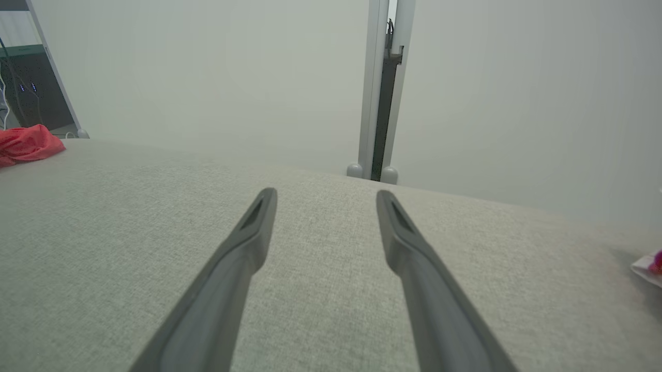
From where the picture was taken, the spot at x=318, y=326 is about 13.9 centimeters away.
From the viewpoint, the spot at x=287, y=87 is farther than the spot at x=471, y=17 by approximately 15.2 centimeters.
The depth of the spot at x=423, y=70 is 48.9 centimeters.
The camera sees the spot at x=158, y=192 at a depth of 26.0 centimeters.
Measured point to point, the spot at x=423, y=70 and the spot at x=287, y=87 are 29.3 centimeters apart.
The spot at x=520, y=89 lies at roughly 44.9 centimeters from the camera.
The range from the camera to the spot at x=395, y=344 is 13.1 centimeters.
